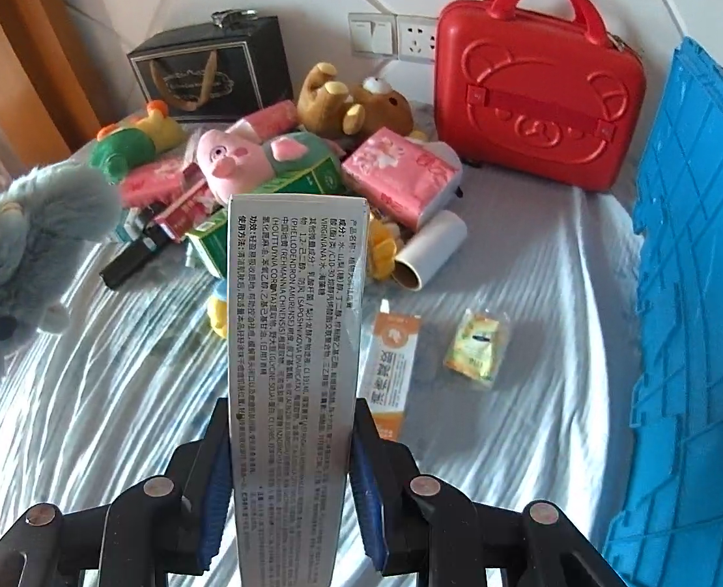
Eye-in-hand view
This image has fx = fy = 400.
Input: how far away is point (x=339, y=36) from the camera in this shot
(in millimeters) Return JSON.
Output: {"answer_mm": 592}
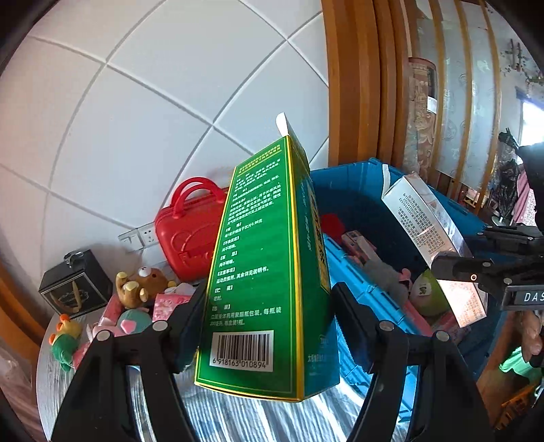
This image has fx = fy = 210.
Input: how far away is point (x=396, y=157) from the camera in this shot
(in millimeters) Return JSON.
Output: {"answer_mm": 755}
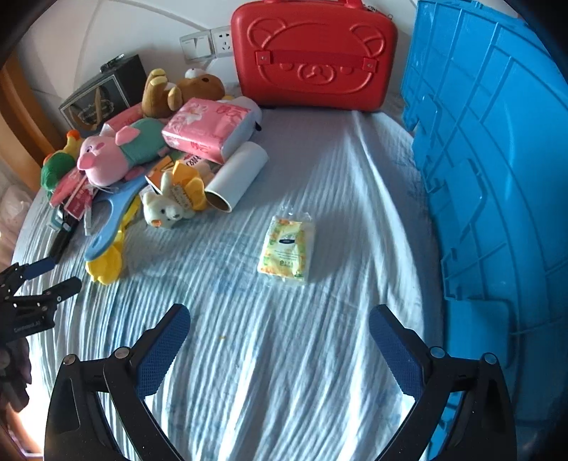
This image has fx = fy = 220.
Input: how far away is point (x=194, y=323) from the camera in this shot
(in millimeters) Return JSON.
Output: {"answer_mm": 224}
